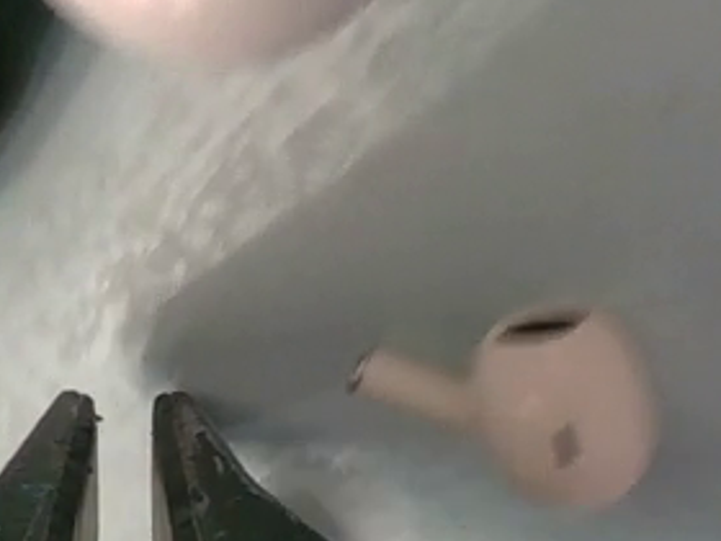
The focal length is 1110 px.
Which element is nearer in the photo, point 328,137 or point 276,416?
point 328,137

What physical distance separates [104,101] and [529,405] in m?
0.057

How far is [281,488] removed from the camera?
5.77 inches

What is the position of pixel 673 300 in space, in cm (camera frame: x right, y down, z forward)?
(2.7, 0.3, 10.6)

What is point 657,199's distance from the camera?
0.101m

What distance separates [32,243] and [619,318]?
7.6 centimetres

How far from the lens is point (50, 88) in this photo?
128 millimetres

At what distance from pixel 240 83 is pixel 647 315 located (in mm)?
45

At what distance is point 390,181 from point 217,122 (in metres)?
0.020

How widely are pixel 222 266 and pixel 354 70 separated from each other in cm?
3.3

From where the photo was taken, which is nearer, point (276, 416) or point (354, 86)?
point (354, 86)

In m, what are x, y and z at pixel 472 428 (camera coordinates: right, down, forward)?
(0.011, 0.017, 0.123)

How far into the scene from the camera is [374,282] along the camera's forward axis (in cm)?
12.1

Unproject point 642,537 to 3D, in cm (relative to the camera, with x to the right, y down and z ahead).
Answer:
(2.8, 2.7, 12.2)

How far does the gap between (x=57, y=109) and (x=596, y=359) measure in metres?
0.066

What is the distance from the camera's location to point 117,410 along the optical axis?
156mm

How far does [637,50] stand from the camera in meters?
0.095

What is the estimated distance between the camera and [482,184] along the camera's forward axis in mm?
108

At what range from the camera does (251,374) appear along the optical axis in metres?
0.138

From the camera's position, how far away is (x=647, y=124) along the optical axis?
9.8 centimetres
